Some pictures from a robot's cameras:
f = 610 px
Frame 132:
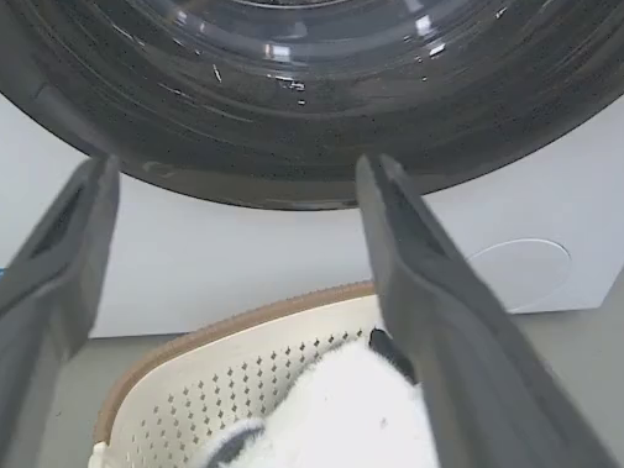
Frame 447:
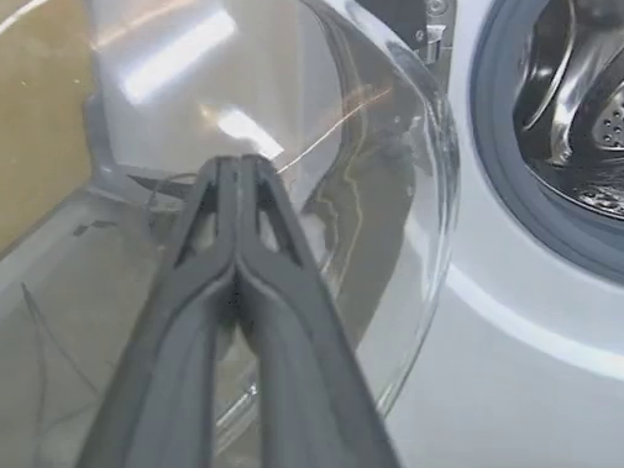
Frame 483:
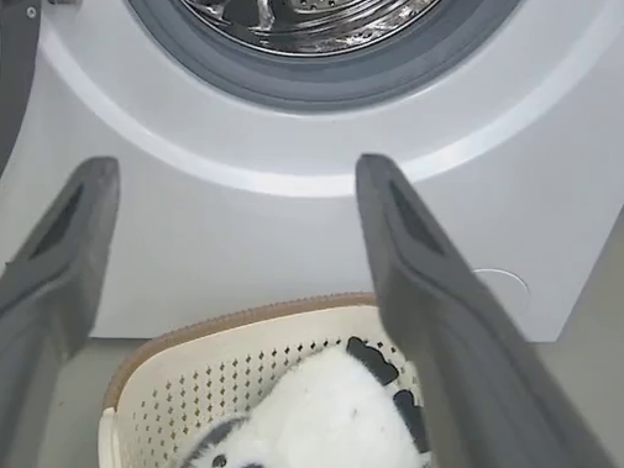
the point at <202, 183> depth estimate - 53.3 cm.
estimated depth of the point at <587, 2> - 47.5 cm.
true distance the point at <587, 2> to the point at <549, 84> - 7.3 cm.
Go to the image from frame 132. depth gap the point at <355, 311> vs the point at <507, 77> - 12.2 cm.
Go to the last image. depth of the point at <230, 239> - 57.9 cm.
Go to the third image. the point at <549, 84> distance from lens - 51.6 cm.
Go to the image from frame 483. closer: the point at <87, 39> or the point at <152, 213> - The point at <87, 39>.
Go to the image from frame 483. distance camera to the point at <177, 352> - 52.6 cm.
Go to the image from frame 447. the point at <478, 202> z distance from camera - 50.2 cm.
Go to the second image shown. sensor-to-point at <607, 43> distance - 74.0 cm.
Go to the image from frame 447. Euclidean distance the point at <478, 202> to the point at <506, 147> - 5.2 cm.
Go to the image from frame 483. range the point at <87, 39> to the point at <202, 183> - 16.0 cm.
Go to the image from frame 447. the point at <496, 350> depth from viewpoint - 55.7 cm.
